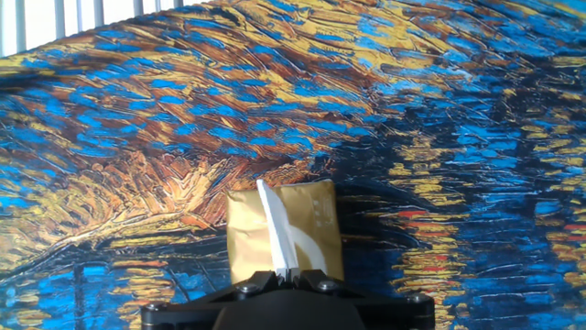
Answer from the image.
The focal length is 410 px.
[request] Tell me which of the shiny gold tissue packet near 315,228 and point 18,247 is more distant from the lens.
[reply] Measured from the camera, the farther of the shiny gold tissue packet near 315,228 and point 18,247 is point 18,247.
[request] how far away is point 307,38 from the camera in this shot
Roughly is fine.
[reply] The z-distance from the camera to point 307,38 is 40 cm.
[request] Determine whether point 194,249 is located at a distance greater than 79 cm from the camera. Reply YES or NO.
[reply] NO
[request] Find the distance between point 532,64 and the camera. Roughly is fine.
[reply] In camera coordinates, point 532,64 has a depth of 39 cm.
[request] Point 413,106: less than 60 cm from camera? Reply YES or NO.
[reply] YES
